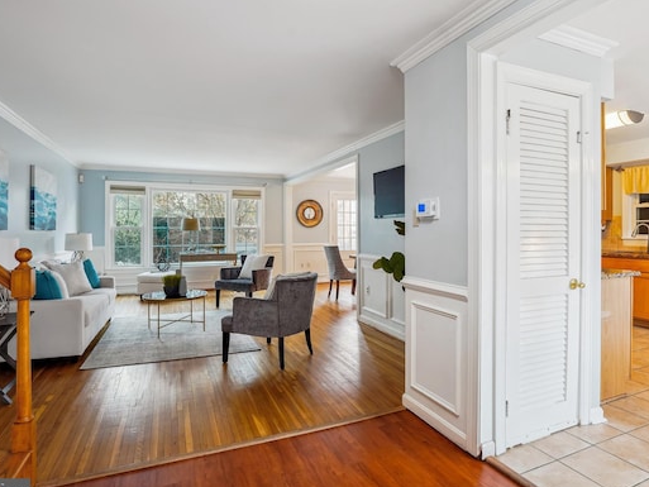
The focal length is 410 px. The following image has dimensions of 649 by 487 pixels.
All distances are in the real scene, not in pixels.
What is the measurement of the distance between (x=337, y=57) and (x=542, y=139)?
143cm

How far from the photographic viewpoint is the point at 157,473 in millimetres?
2109

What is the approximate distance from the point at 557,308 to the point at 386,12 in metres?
1.93

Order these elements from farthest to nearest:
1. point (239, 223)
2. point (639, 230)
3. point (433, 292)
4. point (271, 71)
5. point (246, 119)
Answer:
point (239, 223)
point (639, 230)
point (246, 119)
point (271, 71)
point (433, 292)

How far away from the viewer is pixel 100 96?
3.69m

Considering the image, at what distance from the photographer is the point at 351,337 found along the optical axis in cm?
465

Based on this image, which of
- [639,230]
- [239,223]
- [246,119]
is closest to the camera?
[246,119]

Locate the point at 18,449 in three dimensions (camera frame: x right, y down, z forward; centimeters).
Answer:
(-143, 97, 202)

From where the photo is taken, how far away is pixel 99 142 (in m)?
5.62

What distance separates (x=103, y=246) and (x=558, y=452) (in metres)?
7.61

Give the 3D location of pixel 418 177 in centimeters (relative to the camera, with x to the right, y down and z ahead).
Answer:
(62, -43, 264)

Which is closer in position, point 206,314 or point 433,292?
point 433,292

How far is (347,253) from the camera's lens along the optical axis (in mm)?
9520

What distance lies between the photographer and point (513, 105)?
217 cm

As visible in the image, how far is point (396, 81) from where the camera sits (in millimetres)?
3182

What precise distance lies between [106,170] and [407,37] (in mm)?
6788

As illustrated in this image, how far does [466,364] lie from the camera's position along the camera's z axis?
7.25 feet

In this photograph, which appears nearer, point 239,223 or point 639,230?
point 639,230

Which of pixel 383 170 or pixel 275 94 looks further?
pixel 383 170

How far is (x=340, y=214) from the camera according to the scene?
374 inches

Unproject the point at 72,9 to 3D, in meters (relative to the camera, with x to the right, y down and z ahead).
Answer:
(-1.32, -1.24, 2.22)

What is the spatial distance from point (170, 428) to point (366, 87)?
284cm

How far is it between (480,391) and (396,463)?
0.58m
